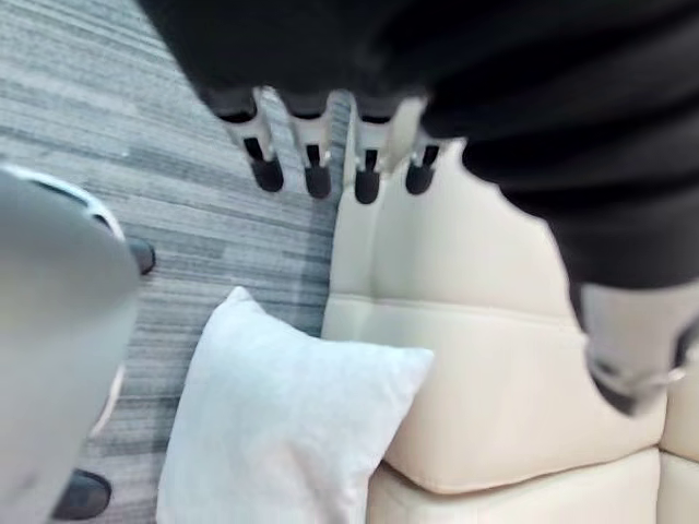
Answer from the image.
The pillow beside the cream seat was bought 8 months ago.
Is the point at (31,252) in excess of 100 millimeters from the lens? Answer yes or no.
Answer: Yes.
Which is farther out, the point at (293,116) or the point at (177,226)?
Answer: The point at (177,226).
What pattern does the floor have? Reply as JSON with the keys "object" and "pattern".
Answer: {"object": "floor", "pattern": "streaky stripes"}
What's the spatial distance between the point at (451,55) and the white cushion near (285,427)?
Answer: Around 328 millimeters.
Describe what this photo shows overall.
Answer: A black and white robot hand reaches in from the top and right, above a cream padded seat. A pale pillow leans against the seat, and part of a light grey object with dark feet or wheels is at the left. The floor is covered in grey streaks.
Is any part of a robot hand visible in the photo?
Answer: Yes, black and white fingers.
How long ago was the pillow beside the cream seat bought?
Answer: The pillow was bought 8 months ago.
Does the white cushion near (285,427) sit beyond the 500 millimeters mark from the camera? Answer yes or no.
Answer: No.
